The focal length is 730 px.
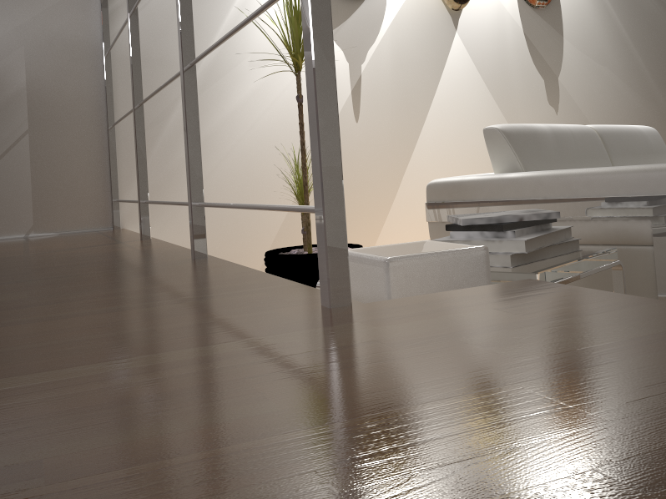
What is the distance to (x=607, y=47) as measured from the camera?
3.96 m

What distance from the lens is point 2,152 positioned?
2.82 metres

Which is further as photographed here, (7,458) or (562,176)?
(562,176)

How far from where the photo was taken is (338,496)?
38 centimetres

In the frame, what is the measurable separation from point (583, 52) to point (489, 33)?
0.62 meters

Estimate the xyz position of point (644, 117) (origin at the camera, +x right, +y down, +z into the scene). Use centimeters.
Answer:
(178, -75, 409)

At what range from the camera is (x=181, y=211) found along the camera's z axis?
311 centimetres

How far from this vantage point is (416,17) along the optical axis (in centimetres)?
348

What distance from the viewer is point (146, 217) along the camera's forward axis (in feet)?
7.49

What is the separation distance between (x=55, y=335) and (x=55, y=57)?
233cm

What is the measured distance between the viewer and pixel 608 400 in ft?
1.62

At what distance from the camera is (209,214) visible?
3.15 meters

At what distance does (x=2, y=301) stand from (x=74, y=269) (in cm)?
39

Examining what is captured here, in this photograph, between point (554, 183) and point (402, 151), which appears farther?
point (402, 151)

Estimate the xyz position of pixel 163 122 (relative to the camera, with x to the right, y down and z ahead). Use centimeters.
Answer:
(-72, -54, 305)

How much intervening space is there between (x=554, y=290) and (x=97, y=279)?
2.73 feet

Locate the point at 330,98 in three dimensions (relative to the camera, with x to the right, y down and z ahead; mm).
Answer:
(-3, -183, 877)

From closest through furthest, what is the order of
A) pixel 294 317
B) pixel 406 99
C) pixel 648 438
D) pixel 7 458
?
pixel 648 438 < pixel 7 458 < pixel 294 317 < pixel 406 99

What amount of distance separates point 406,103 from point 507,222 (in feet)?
6.64

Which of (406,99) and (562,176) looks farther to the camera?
(406,99)

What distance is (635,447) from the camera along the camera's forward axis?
42cm

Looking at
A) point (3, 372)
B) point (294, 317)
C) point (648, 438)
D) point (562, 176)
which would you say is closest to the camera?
point (648, 438)

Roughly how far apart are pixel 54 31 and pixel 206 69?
0.63 meters
